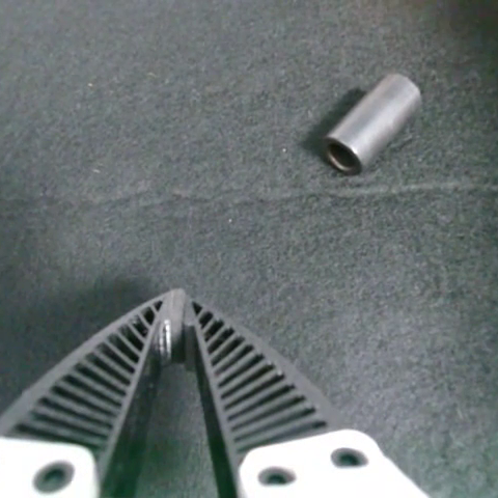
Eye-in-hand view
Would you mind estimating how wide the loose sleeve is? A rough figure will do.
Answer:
Maybe 18 millimetres.
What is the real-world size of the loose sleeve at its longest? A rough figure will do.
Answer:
It comes to about 40 millimetres.
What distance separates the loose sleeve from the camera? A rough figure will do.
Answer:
Looks like 166 millimetres.
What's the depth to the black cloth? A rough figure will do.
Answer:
184 millimetres, roughly.
